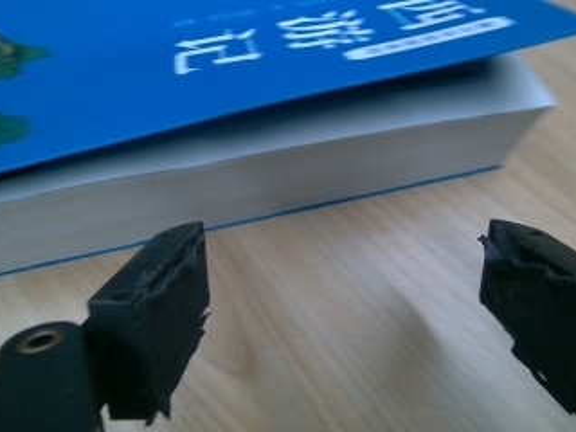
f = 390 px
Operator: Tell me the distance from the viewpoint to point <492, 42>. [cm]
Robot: 10.3 cm
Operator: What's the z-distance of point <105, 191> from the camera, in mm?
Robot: 106 mm
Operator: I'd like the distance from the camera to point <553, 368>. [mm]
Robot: 68 mm
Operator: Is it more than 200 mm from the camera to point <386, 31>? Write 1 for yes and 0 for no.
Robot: 0
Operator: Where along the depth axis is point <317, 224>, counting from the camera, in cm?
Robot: 13.2 cm
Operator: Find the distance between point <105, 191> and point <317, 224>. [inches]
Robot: 2.5 in
